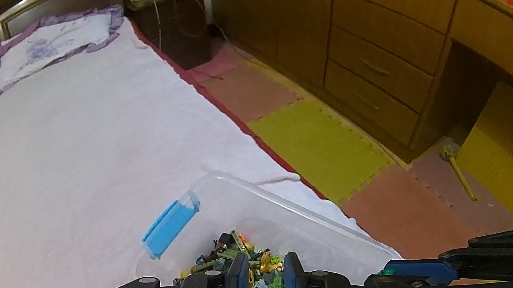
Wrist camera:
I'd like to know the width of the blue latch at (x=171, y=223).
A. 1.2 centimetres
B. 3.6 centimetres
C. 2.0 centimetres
B
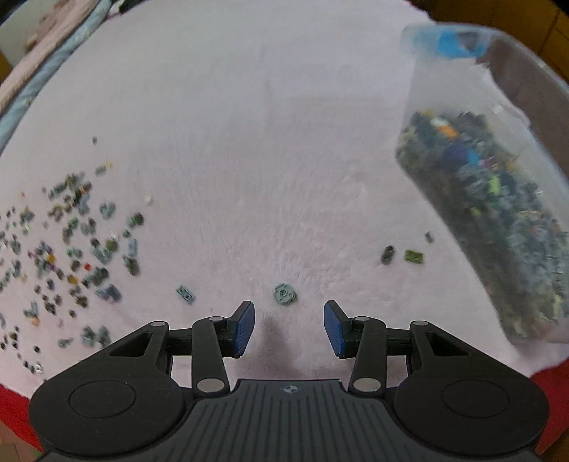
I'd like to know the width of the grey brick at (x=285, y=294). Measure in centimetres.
1.8 centimetres.
